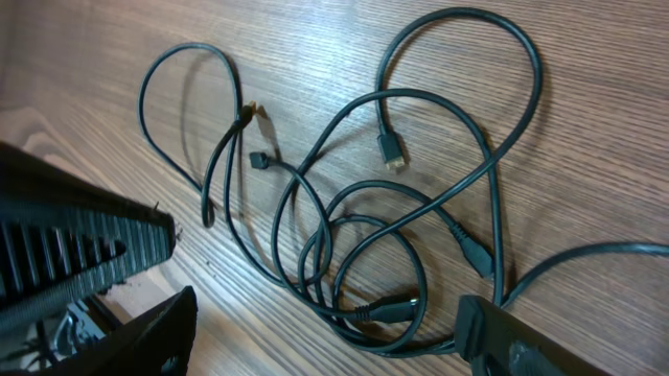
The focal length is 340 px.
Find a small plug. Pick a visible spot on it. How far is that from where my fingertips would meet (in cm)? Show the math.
Where the fingertips would meet: pixel (330, 311), depth ≈ 9.5 cm
Small plug: pixel (393, 308), depth ≈ 23.4 cm
Forward = object depth − fingertip depth = 23.4 − 9.5 = 13.9 cm
Right of the fingertips ≈ 4.3 cm
Down from the fingertips ≈ 4.9 cm
Distance = √(forward² + right² + down²) = √(13.9² + 4.3² + 4.9²) = 15.4 cm
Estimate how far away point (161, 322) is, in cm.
7.5
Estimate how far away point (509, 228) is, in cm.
21.7
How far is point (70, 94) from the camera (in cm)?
49.0
